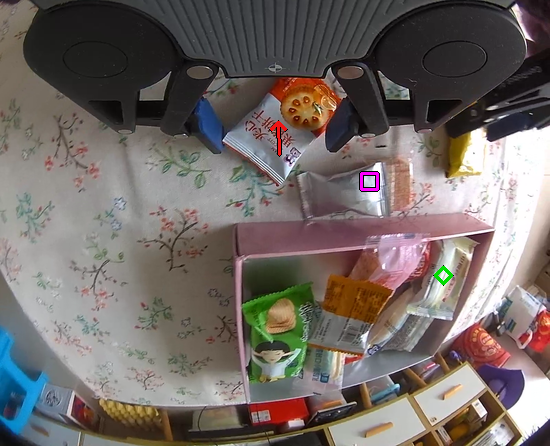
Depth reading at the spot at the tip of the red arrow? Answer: 0.135 metres
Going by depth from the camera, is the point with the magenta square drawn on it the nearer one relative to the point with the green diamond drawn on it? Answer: Yes
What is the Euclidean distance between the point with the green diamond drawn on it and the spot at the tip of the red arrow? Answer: 0.200 metres
